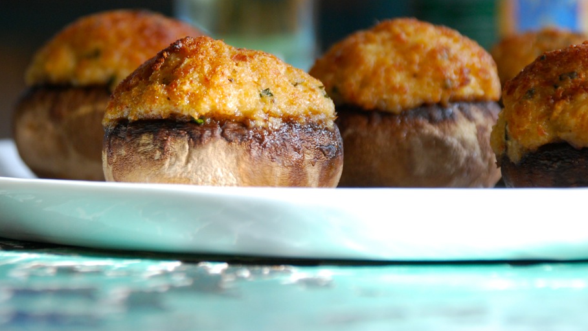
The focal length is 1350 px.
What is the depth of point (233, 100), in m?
0.284
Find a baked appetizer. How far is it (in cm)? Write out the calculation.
Location: (221, 121)
Opposite edges: (107, 113), (338, 132)
Span in pixels = sqrt((338 - 107)^2 + (132 - 113)^2) = 232 px
Actual span: about 4.9 cm
Depth = focal length * actual span / span in pixels = 1350 * 4.9 / 232 = 28.5 cm
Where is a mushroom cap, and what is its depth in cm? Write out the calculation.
Location: (224, 154)
Opposite edges: (103, 152), (340, 157)
Span in pixels = sqrt((340 - 103)^2 + (157 - 152)^2) = 237 px
Actual span: about 5.0 cm
Depth = focal length * actual span / span in pixels = 1350 * 5.0 / 237 = 28.5 cm
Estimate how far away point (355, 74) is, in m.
0.321
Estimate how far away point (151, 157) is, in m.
0.283
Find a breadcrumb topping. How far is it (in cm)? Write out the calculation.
Location: (218, 87)
Opposite edges: (119, 84), (326, 94)
Span in pixels = sqrt((326 - 119)^2 + (94 - 84)^2) = 207 px
Actual span: about 4.4 cm
Depth = focal length * actual span / span in pixels = 1350 * 4.4 / 207 = 28.7 cm
